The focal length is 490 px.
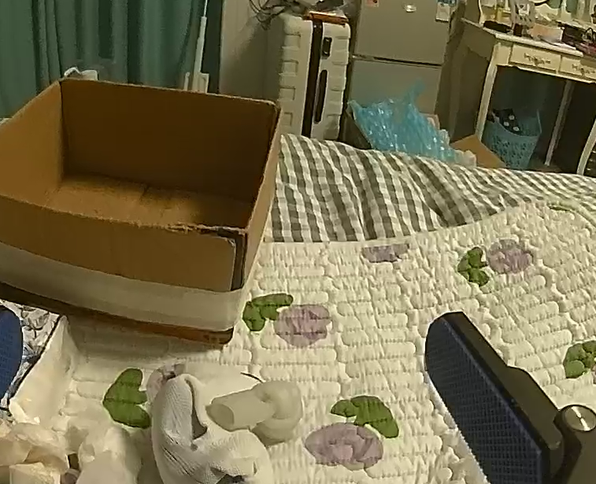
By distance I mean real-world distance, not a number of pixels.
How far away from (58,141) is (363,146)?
1.31m

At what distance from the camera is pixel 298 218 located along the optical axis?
47.5 centimetres

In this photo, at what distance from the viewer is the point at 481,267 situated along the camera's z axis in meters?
0.41

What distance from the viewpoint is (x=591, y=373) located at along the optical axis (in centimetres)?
30.5

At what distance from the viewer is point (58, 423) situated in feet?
0.88

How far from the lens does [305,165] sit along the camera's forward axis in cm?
54.8

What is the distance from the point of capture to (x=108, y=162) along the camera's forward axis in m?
0.45

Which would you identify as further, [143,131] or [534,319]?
[143,131]

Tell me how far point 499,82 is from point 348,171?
1874mm

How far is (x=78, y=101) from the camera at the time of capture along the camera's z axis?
0.41m

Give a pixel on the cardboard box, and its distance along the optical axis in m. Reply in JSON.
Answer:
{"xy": [117, 193], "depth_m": 0.446}

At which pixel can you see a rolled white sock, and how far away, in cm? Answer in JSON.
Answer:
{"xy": [212, 453], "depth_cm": 21.3}

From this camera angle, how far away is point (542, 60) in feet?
5.80

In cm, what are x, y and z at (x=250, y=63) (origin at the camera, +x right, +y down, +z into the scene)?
(-20.3, -80.3, 208.0)

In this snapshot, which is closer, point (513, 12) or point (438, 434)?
point (438, 434)

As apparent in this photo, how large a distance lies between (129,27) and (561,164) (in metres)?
2.27

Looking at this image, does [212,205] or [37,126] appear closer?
[37,126]

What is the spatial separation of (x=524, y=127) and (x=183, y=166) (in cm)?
203.6

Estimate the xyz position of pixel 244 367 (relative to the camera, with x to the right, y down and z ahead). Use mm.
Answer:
(-36, 90, 341)
